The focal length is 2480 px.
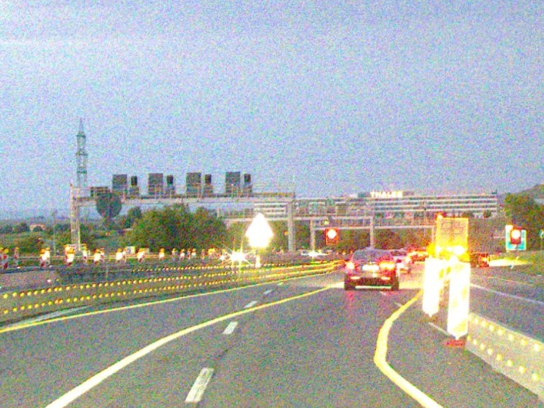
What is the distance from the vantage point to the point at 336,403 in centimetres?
2342

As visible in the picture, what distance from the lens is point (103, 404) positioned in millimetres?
22927

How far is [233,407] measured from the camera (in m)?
22.7

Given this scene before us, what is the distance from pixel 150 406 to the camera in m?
22.7

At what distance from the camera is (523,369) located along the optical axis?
28733 millimetres
